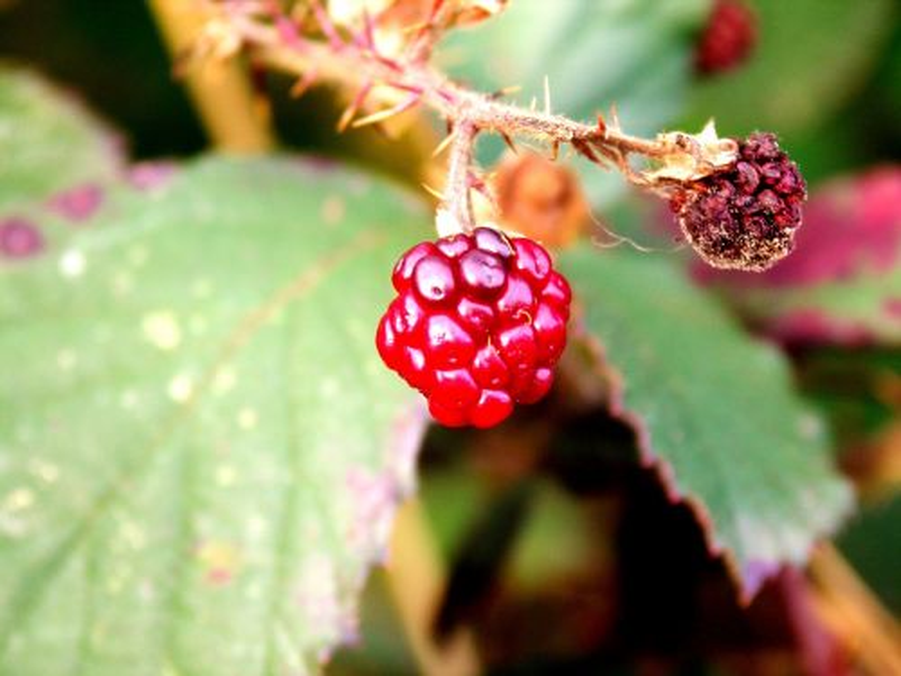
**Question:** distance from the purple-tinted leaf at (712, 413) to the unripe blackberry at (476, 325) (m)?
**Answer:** Around 0.047 m

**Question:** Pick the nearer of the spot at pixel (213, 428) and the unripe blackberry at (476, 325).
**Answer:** The unripe blackberry at (476, 325)

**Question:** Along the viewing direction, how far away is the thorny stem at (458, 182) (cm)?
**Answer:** Around 12.3 cm

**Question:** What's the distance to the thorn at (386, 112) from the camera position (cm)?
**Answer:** Around 12.7 cm

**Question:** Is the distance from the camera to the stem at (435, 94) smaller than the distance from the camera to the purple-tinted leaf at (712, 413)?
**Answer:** Yes

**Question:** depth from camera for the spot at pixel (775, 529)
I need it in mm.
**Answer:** Around 156 mm

